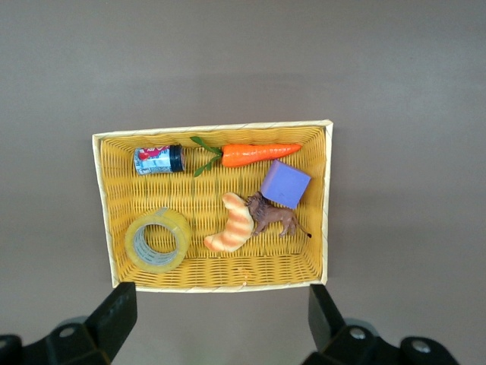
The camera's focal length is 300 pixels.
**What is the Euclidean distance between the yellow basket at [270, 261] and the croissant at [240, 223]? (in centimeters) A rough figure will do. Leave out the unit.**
10

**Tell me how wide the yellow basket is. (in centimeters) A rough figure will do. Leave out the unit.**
38

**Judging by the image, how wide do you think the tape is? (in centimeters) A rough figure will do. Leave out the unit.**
12

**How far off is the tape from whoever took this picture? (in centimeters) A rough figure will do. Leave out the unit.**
54

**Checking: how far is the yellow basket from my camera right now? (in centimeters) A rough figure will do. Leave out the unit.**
56

